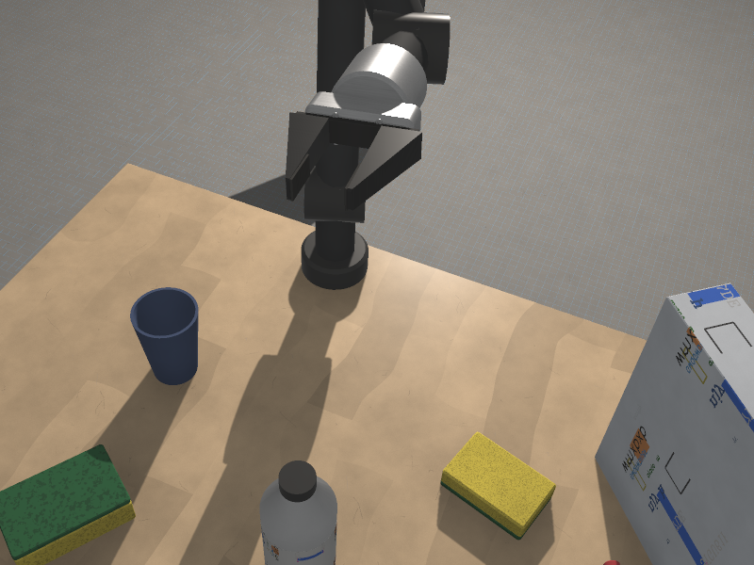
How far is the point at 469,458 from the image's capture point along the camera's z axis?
85.4 cm

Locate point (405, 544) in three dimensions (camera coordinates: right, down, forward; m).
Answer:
(0.027, 0.248, 0.817)

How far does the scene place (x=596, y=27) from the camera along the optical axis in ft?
9.428

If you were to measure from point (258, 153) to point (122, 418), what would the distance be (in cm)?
153.9

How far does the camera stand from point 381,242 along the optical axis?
7.029ft

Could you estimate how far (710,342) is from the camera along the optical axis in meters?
0.675

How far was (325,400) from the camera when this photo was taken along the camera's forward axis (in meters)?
0.923

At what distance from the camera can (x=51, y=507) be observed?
78.5 cm

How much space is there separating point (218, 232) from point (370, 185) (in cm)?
53.0

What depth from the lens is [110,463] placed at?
818 millimetres

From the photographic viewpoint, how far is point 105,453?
0.825 meters

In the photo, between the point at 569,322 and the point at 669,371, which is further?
the point at 569,322

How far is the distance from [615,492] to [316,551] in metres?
0.323

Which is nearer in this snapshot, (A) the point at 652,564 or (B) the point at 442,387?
(A) the point at 652,564

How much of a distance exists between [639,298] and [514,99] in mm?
810

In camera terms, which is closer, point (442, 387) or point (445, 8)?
point (442, 387)

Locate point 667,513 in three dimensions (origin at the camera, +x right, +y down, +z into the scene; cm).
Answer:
(25.9, 20.6, 77.0)

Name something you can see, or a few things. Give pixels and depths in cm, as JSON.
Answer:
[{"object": "bottle", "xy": [299, 518], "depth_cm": 68.8}, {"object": "cup", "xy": [168, 319], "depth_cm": 92.1}]
